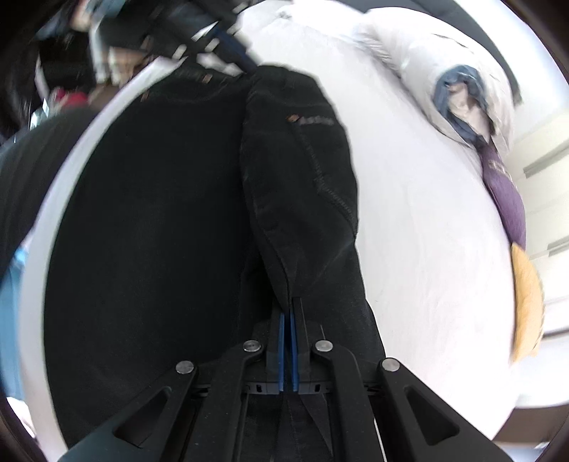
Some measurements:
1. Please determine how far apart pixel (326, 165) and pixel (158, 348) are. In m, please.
0.186 m
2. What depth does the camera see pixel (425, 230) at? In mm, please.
Close to 268 mm.
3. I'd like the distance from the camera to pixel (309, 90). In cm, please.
It's roughly 20.1 cm from the lens.
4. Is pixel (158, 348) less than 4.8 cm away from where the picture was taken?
no
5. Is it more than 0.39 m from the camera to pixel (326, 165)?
no
